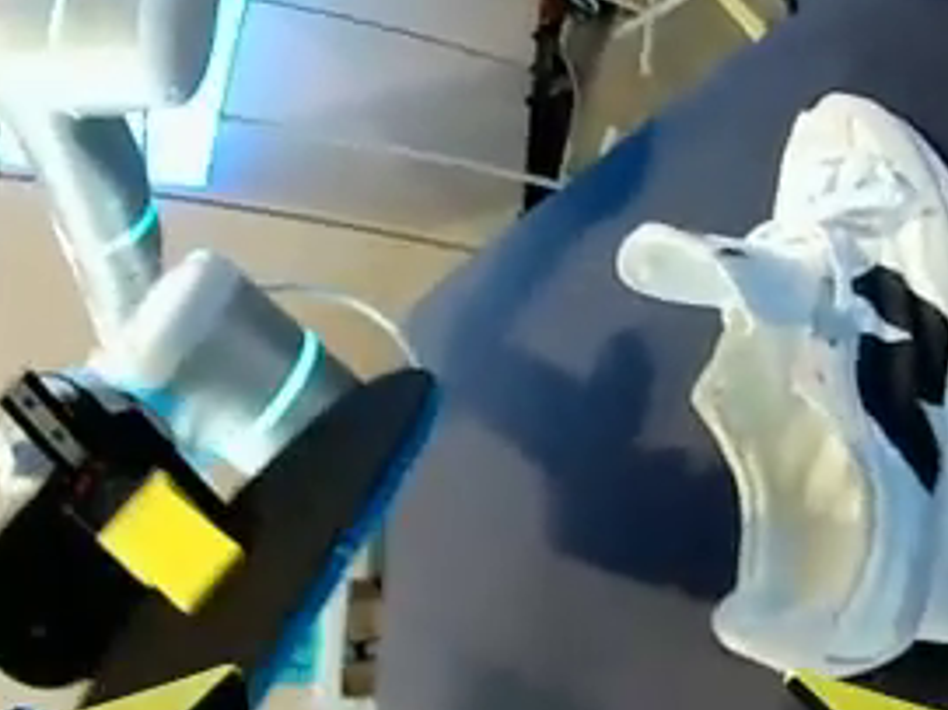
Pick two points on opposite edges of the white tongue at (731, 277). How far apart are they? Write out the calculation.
True span ≈ 8.2 cm
Endpoints: (617, 252), (815, 296)
Apparent span = √((815 - 617)² + (296 - 252)²) = 203 px
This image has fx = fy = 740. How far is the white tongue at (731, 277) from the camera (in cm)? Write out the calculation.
Distance from the camera = focal length · true span / apparent span = 740 · 8.2 / 203 = 29.9 cm
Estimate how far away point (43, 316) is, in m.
1.933
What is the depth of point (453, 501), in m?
0.916
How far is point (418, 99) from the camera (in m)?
2.425
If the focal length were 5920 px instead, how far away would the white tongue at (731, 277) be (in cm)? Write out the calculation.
Distance from the camera = focal length · true span / apparent span = 5920 · 8.2 / 203 = 239.1 cm
